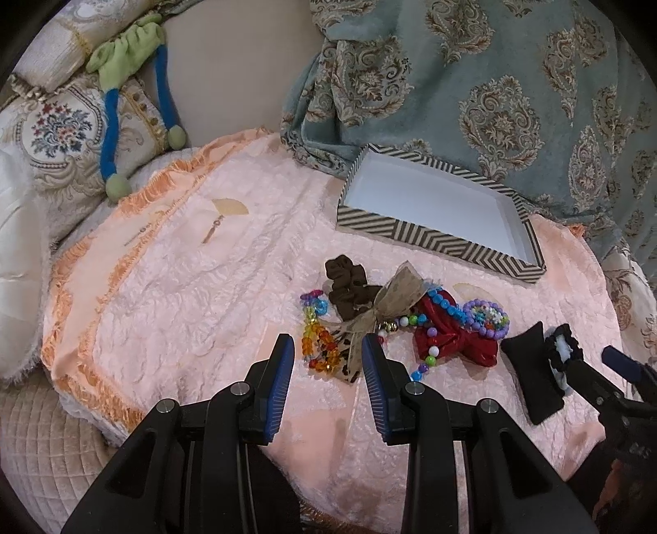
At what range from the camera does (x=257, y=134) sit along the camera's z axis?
549mm

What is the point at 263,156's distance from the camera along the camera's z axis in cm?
46.2

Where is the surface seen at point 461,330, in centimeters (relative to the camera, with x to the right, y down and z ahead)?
(13.1, 5.4, 22.1)

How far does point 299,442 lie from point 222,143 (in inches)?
23.61

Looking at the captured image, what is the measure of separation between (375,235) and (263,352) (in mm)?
209

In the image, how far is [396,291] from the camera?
0.222m

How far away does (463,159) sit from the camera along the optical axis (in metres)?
0.422

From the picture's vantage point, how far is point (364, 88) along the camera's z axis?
41.1 centimetres

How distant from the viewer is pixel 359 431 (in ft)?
0.572

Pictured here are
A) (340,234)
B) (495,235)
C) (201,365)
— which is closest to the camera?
(201,365)

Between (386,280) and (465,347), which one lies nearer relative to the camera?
(465,347)

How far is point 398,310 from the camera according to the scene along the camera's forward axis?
0.220 metres

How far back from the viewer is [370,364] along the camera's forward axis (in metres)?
0.098

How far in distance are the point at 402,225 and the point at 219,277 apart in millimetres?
229

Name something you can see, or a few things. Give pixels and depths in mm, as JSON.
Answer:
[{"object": "tangled beads", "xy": [316, 341], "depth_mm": 211}, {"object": "bow", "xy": [386, 308], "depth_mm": 221}]

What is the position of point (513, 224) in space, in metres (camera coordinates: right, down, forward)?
(0.353, -0.098, 0.382)

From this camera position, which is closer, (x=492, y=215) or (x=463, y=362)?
(x=463, y=362)

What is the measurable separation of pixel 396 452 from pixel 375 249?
23.0 cm
